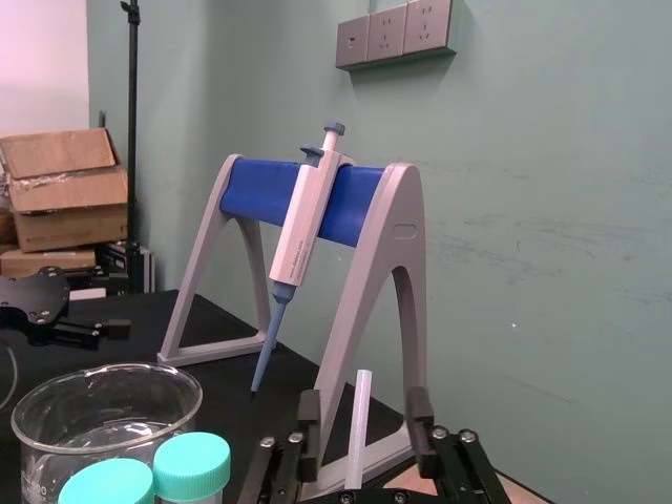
Find the depth of the surface at (x=572, y=387). [meters]

Around 0.592 m.

What's the camera's distance to the surface at (x=423, y=287)? [meters]

Estimated at 0.357 m.

need distance the surface at (x=74, y=221) to the surface at (x=572, y=387)
[meters]

Straight line: 1.769 m.

So how far away from us is the surface at (x=74, y=221) in this picture? [meters]

1.629 m or so.

Looking at this photo, is the surface at (x=36, y=114) or the surface at (x=351, y=214) farther from where the picture was taken?

The surface at (x=36, y=114), I'd say.

How far from the camera would you say the surface at (x=524, y=481) is? [meters]

Somewhere near 0.649 m.

